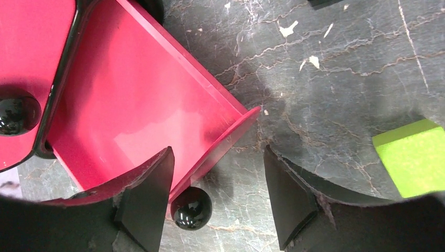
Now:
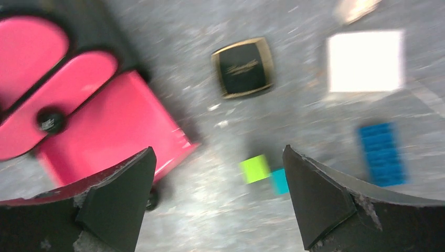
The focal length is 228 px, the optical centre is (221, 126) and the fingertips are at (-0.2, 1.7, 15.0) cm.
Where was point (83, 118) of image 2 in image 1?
[93, 86]
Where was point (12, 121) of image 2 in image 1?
out of view
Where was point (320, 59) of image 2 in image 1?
out of view
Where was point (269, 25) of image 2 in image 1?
out of view
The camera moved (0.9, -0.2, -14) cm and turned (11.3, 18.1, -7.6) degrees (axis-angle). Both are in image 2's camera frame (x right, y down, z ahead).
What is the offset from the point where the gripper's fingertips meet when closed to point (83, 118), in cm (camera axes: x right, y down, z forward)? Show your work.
Same point in image 1: (93, 86)
Lens distortion: small
Without the rotation = (93, 86) rotated by (-11.3, -18.1, 7.6) degrees = (-15, 101)
Disparity in x = -15 − 83 = -98 px
Pixels from centre = -15 − 221 = -236 px
Depth = (focal length × move right − pixels from centre × move ahead) / disparity = (228 × 0.9 − (-236) × (-14)) / (-98) = (205.2 − 3304) / (-98) = -3098.8 / (-98) = 31.6 cm
Right of the camera ≈ -19.3 cm
Down from the camera ≈ -1.1 cm
From the fingertips = (right, down, depth) − fingertips = (-19.3, -1.1, 31.6) − (-0.2, 1.7, 15.0) = (-19.1, -2.8, 16.6) cm
Between the fingers? no
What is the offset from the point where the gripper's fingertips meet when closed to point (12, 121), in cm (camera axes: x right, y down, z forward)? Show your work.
Same point in image 1: out of view, so can't triangulate
Depth by eye ≈ 21.9 cm
Right of the camera ≈ -20.3 cm
Down from the camera ≈ -0.6 cm
From the fingertips = (right, down, depth) − fingertips = (-20.3, -0.6, 21.9) − (-0.2, 1.7, 15.0) = (-20.1, -2.3, 6.9) cm
Between the fingers? no
